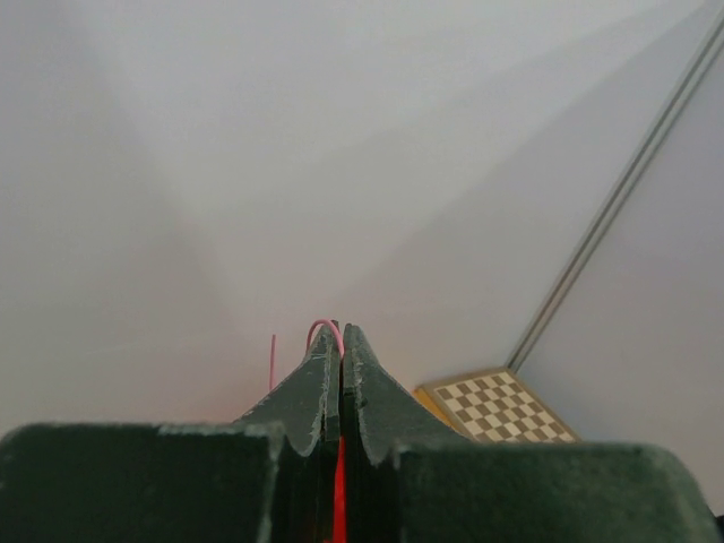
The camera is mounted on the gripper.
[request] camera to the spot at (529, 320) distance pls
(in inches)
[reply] Estimated at 46.3 inches.
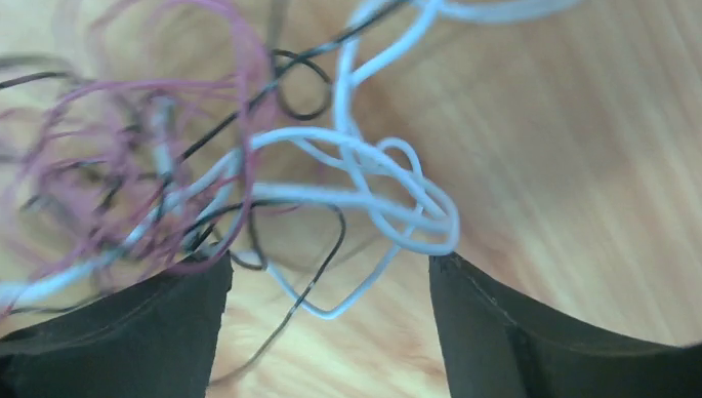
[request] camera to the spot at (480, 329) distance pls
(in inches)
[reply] Estimated at 3.9 inches.
